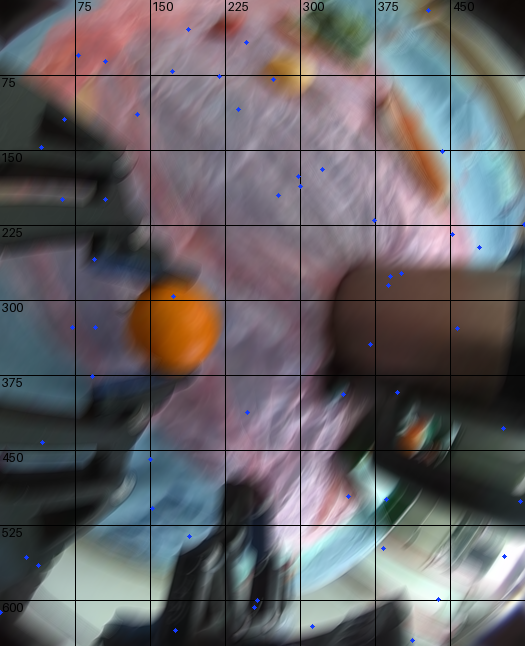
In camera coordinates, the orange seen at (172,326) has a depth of 8.9 cm.
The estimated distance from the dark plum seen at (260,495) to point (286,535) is 15.0 cm.
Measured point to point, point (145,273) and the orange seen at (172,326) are 2.2 cm apart.
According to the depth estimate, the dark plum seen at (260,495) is 13.5 cm from the camera.
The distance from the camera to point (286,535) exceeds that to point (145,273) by 12.0 cm.
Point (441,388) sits 12.3 cm from the camera.
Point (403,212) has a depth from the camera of 23.2 cm.
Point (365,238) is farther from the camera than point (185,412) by 6.0 cm.
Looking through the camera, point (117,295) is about 13.3 cm away.
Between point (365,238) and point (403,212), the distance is 8.4 cm.
